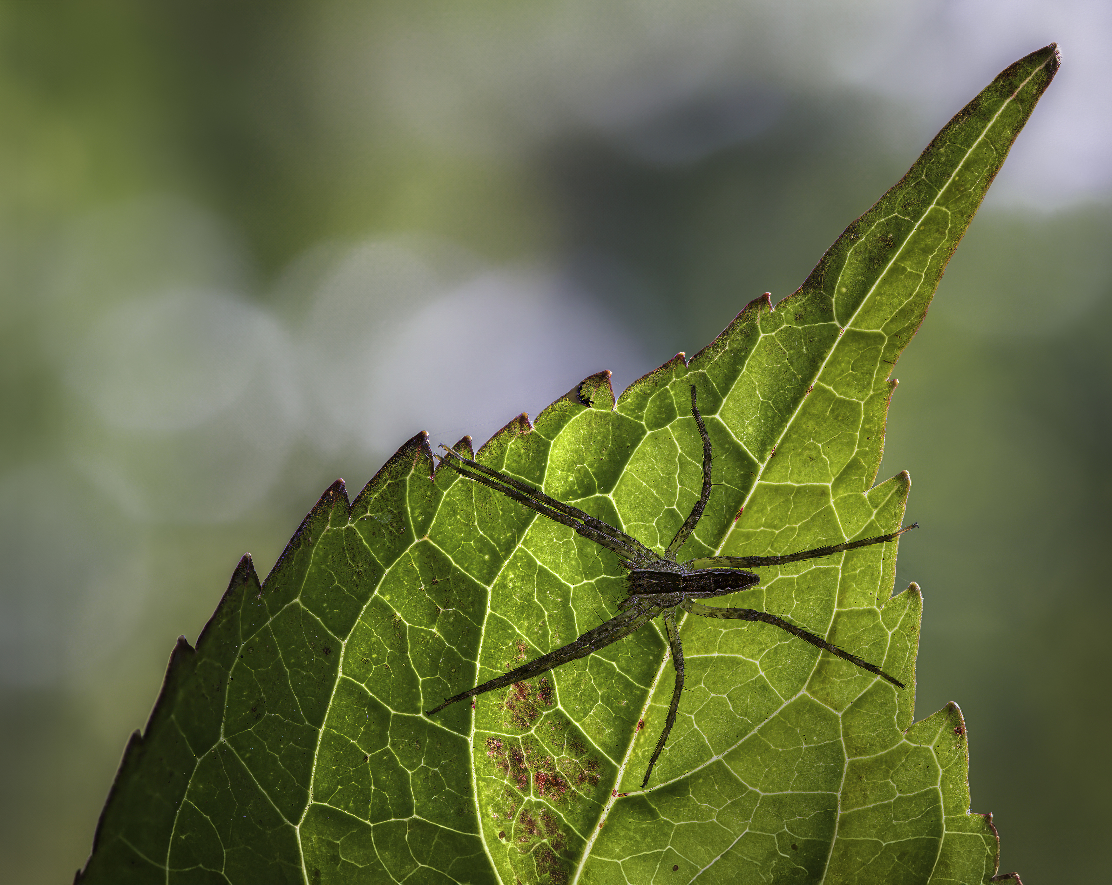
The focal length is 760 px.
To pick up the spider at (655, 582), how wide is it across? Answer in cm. ~2.8 cm
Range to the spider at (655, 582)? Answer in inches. ~2.2 in
